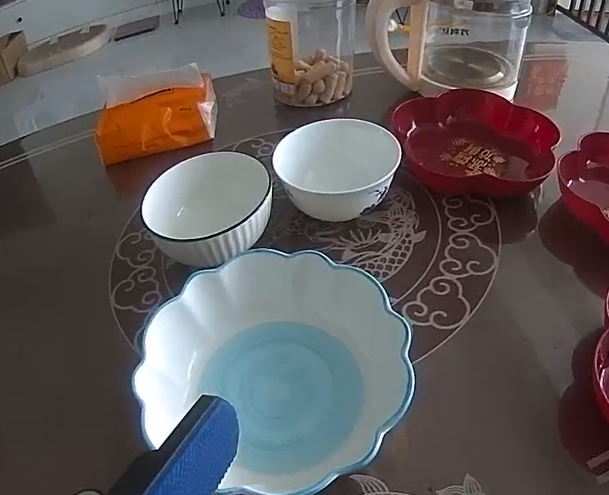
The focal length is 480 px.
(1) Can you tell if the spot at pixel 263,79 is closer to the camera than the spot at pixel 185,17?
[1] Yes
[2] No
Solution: 1
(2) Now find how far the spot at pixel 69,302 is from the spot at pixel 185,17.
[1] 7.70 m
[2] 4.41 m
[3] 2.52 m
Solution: 3
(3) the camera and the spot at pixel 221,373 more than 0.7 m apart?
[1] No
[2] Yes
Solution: 1
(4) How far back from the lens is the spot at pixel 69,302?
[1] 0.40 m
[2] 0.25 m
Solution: 1
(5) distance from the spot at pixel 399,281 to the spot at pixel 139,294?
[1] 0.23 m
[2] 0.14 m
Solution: 1
